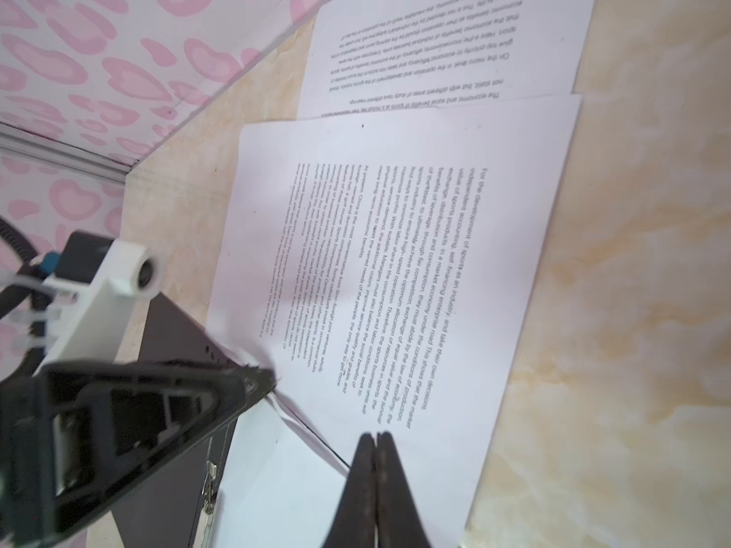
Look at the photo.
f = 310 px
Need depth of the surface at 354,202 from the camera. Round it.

Maybe 22 cm.

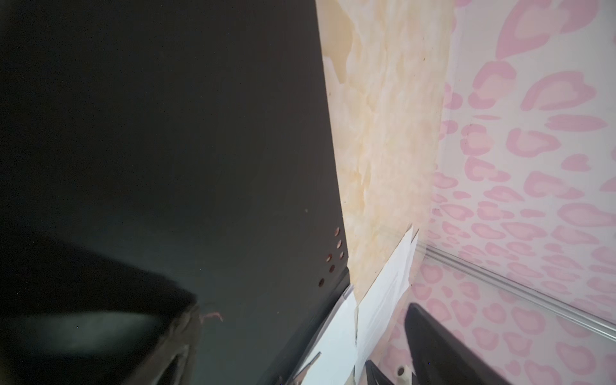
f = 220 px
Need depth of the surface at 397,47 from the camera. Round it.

Maybe 16 cm.

